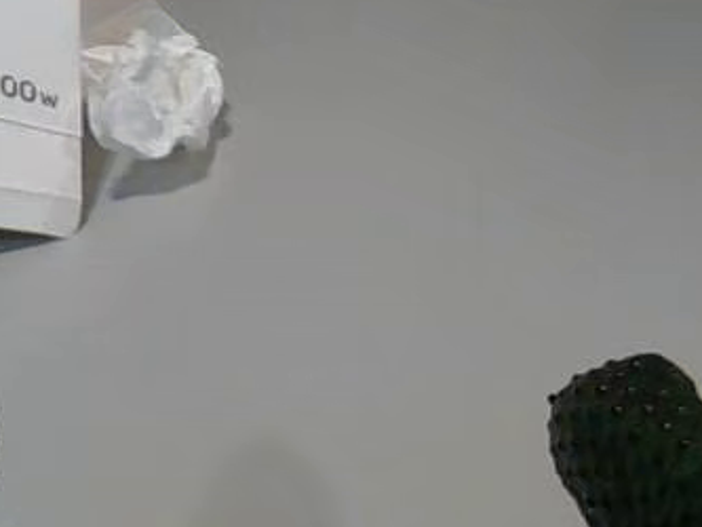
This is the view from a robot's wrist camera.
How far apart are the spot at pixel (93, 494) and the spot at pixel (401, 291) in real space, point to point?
~94 millimeters

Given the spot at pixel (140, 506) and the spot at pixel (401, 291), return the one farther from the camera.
the spot at pixel (401, 291)

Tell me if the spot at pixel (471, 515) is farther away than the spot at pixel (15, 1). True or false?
false

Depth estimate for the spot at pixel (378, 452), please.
~169 millimeters

